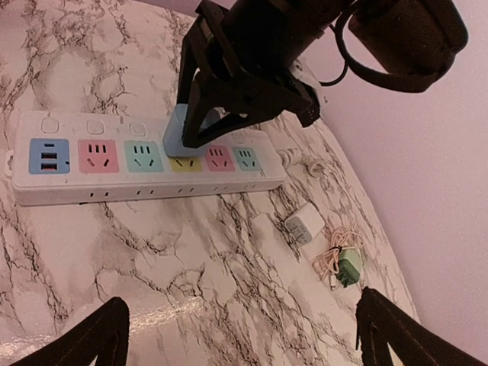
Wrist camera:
Which vertical direction in image space increases the gripper's clearance from the plug?

down

Across the image, toward the white charger, which way does the plug need to go? Left or right?

right

To place the white charger at the strip, which direction across the image would it travel, left or right?

left

Vertical direction only, in the image: which way is the plug from the white charger, up or down?

up

Against the white charger, is the strip nearer to or farther from the camera? Reply closer or farther.

closer

